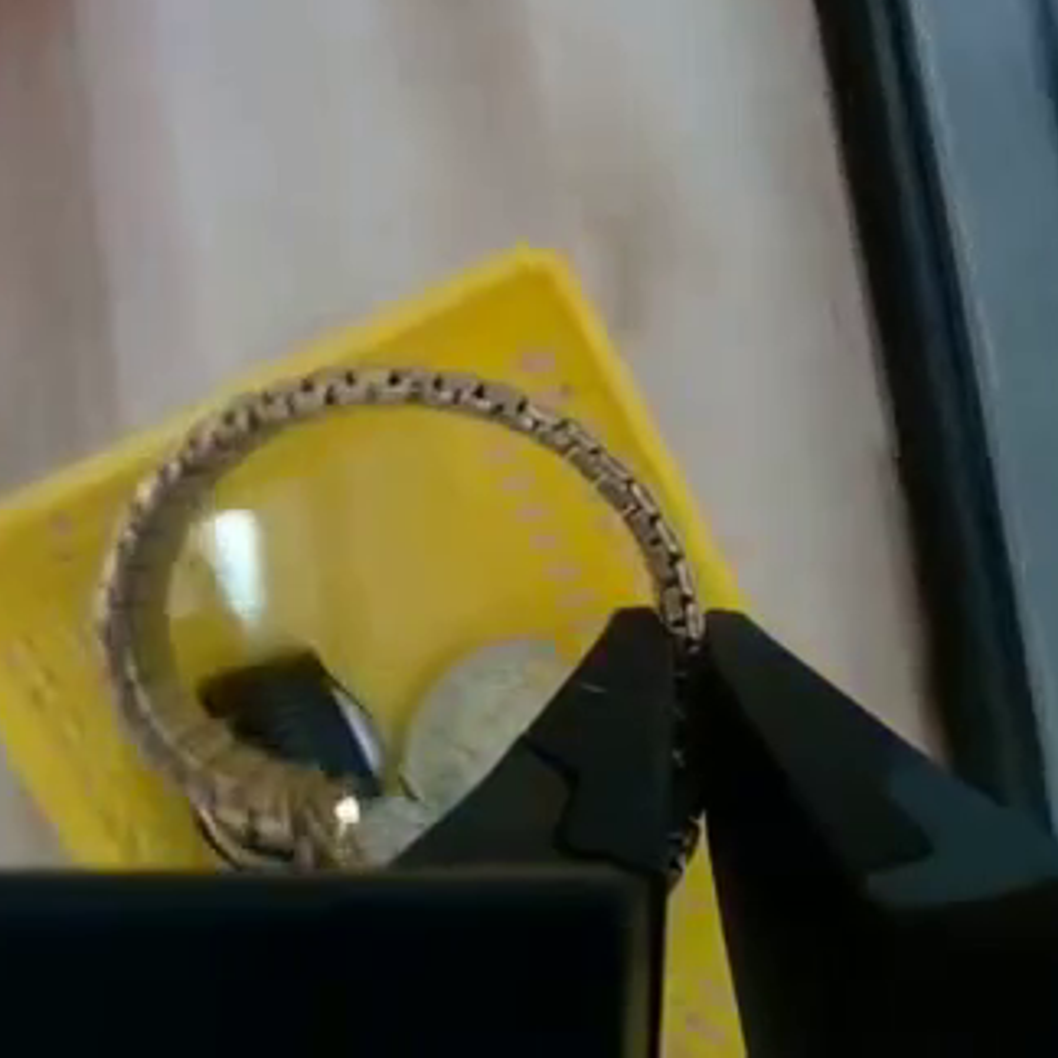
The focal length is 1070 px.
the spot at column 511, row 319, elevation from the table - 0.046 m
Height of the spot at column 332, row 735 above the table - 0.031 m
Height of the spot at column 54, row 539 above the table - 0.043 m
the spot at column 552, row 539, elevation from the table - 0.018 m
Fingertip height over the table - 0.126 m
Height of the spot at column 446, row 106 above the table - 0.000 m
